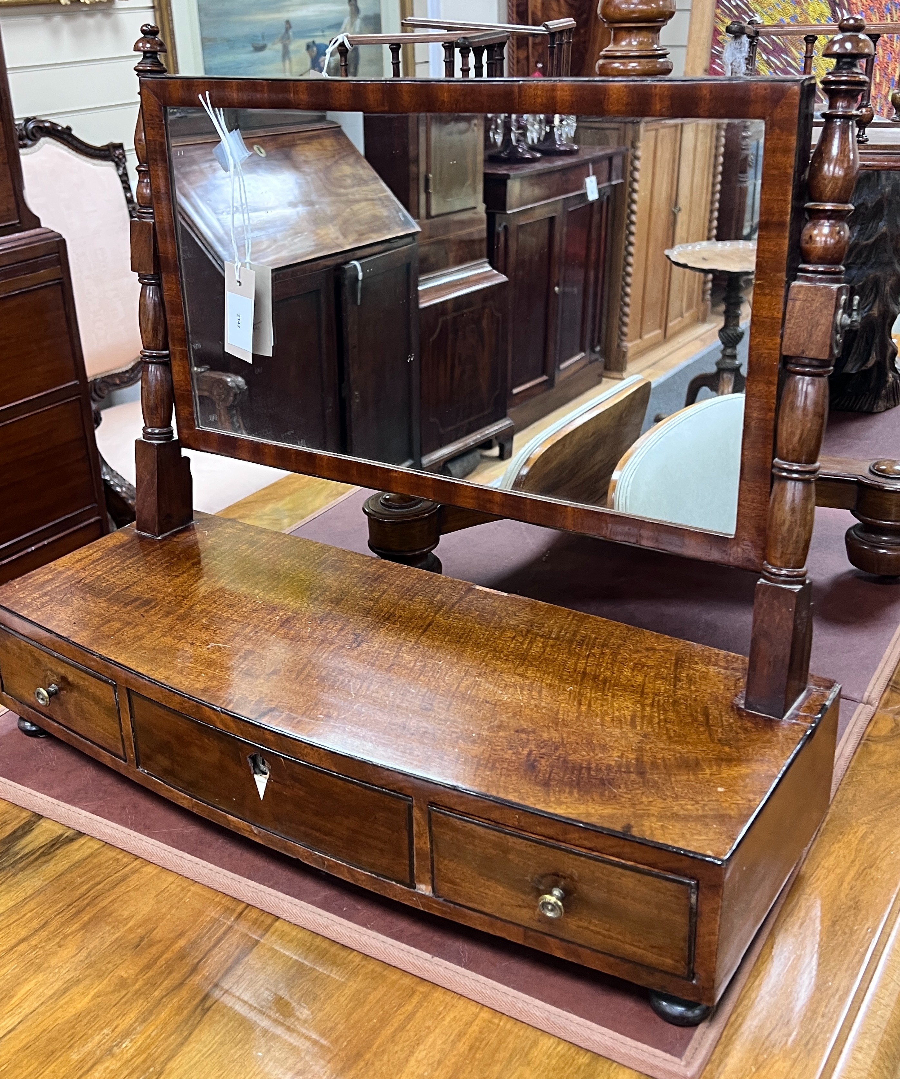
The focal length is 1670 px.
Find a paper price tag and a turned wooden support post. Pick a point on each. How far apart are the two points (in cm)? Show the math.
Paper price tag: at (240, 312), depth ≈ 129.8 cm
Turned wooden support post: at (805, 389), depth ≈ 106.7 cm
Gap across the image ≈ 39.9 cm
Depth gap = 129.8 − 106.7 = 23.1 cm
Total distance = √(gap across the image² + depth gap²) = √(39.9² + 23.1²) = 46.1 cm
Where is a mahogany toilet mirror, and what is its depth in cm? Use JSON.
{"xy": [764, 338], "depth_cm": 107.5}
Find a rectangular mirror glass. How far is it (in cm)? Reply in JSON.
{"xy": [483, 296], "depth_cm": 121.9}
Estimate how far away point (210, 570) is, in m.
1.338
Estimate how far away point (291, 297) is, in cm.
127.7
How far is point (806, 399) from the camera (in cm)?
106.7
